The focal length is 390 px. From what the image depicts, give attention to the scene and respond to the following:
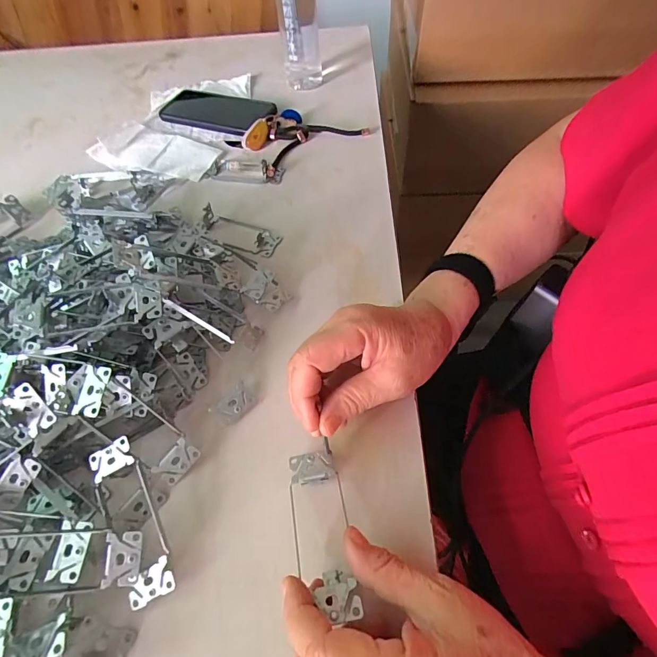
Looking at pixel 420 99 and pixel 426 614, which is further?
pixel 420 99

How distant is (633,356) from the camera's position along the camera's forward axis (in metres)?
0.194

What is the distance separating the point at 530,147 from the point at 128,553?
17.90 inches

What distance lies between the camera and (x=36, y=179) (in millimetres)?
516

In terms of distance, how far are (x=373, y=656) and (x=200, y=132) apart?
0.594 meters

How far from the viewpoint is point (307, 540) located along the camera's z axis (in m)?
0.271

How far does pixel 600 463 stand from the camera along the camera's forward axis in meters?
0.207

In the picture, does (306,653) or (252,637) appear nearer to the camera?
(306,653)

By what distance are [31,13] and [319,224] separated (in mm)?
1294

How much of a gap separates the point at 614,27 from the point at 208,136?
28.45 inches

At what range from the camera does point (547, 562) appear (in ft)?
0.957

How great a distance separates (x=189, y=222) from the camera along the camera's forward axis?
0.448m

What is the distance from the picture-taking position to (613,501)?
0.199m

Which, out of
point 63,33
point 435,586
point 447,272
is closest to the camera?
point 435,586

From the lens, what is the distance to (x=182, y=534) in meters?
0.275

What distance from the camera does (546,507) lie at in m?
0.295

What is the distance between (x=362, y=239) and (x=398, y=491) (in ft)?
0.846

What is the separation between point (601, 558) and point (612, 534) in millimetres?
59

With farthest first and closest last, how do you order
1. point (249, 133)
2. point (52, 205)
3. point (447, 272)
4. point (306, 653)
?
point (249, 133), point (52, 205), point (447, 272), point (306, 653)

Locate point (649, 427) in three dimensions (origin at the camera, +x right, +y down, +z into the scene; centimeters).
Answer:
(15.2, 4.7, 18.6)

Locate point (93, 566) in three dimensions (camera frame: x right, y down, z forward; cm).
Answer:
(-15.8, 16.0, 26.4)

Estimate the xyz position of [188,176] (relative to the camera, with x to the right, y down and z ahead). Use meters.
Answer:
(-0.177, -0.192, 0.496)

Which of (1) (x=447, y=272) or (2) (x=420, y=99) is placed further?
(2) (x=420, y=99)
